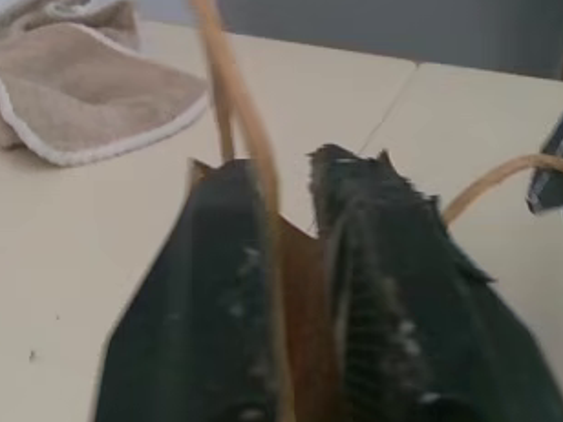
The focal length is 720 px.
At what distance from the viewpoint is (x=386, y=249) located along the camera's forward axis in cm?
7.1

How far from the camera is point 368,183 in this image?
8.3cm

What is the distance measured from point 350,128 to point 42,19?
0.32 meters

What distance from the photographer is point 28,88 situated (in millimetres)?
570

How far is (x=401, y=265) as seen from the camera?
6.9cm

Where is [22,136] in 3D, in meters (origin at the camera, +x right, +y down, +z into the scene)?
(-0.192, -0.055, 0.525)

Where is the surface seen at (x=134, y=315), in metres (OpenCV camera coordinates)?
(-0.014, 0.010, 0.069)

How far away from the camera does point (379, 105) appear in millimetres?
613

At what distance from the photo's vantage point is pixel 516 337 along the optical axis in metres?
0.07

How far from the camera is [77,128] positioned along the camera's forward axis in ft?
1.83

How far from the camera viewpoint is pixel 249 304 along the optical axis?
0.07 m

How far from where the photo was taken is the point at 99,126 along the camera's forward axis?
566mm

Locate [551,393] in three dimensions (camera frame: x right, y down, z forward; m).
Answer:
(0.022, 0.015, 0.064)
